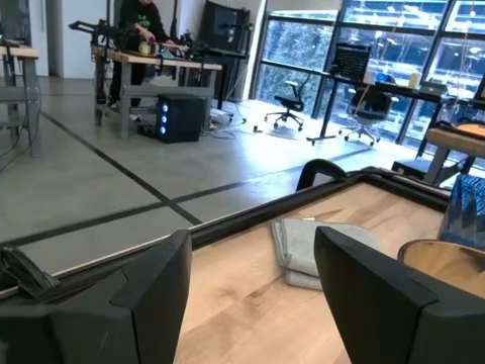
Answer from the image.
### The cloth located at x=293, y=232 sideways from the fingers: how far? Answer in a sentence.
In the left-right direction, the cloth located at x=293, y=232 is displaced from the claw by 3.6 in right.

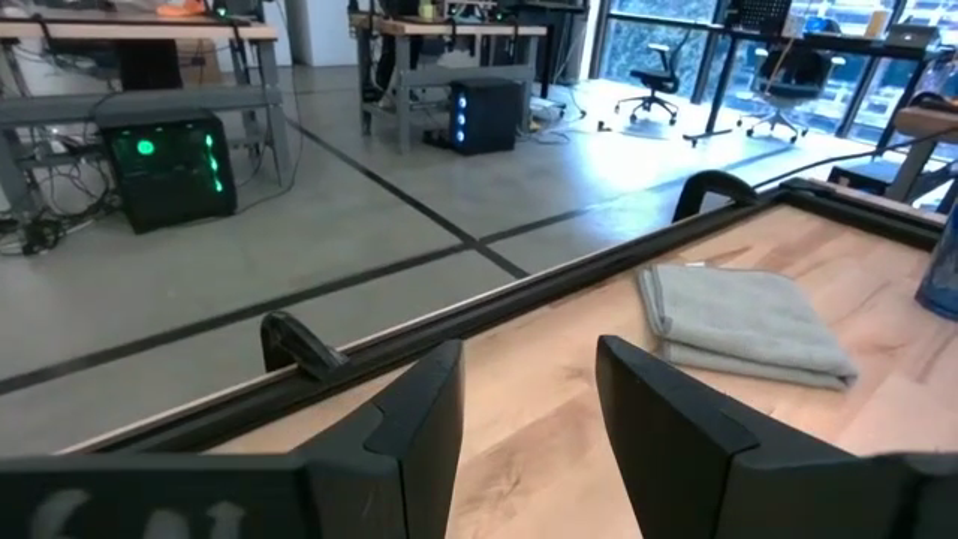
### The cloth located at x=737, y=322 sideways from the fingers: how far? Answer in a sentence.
In the left-right direction, the cloth located at x=737, y=322 is displaced from the claw by 8.0 in right.

